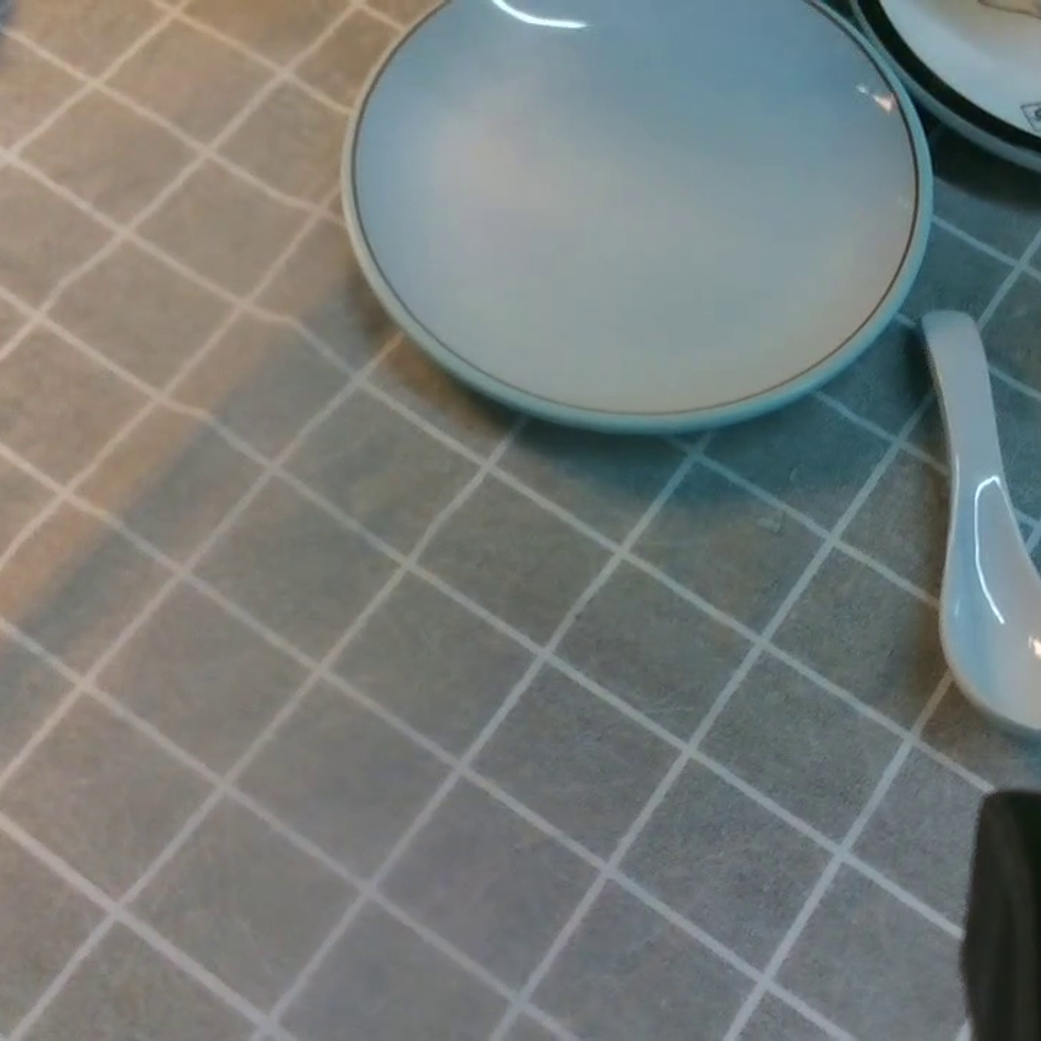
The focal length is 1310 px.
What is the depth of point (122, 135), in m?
0.432
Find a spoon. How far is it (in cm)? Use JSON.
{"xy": [1022, 662], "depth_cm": 36.6}
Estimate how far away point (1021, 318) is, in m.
0.419
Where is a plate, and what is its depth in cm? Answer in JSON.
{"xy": [638, 171], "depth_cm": 42.5}
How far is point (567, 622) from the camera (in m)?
0.372
